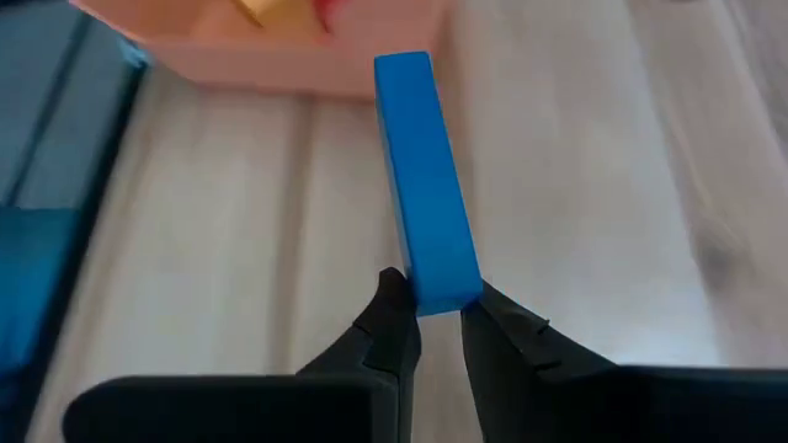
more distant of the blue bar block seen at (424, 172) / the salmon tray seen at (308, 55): salmon tray
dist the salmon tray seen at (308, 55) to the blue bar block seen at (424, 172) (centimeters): 14
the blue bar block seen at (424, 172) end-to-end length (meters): 0.06
